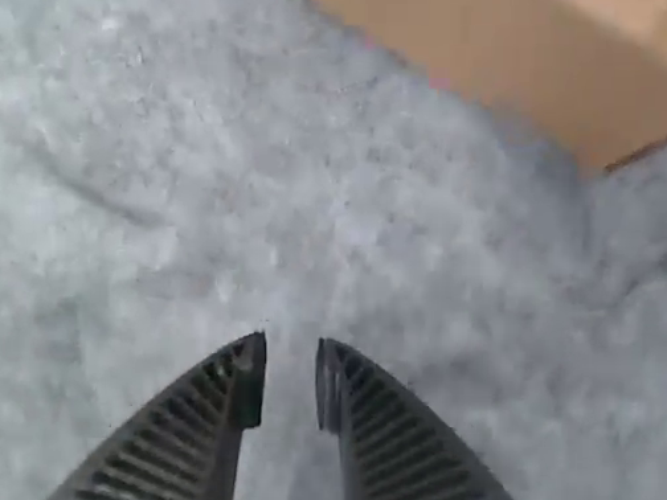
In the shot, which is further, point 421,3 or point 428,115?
point 428,115

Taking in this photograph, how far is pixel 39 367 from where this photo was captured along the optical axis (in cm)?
14.2

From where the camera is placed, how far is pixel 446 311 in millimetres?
157

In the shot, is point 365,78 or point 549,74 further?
point 365,78

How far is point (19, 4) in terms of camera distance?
159mm

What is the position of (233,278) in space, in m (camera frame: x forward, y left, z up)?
(0.152, 0.026, -0.007)

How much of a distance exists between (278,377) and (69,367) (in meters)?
0.050

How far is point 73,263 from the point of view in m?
0.148

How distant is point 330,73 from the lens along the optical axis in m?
0.167

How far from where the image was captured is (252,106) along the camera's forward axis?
0.532 ft

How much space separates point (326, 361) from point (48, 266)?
7.5 cm

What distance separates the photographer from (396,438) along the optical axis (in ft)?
0.328

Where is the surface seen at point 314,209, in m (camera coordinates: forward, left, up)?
(0.158, 0.005, 0.011)

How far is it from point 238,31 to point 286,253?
6.4 cm

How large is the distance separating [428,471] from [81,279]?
0.098m

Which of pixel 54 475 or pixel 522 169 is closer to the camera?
pixel 54 475

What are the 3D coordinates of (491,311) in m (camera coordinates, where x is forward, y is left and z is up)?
(0.159, -0.042, -0.016)

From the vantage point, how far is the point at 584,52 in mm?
131

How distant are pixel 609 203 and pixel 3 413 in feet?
0.544

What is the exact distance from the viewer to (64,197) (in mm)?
151

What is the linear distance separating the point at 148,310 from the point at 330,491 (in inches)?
2.47
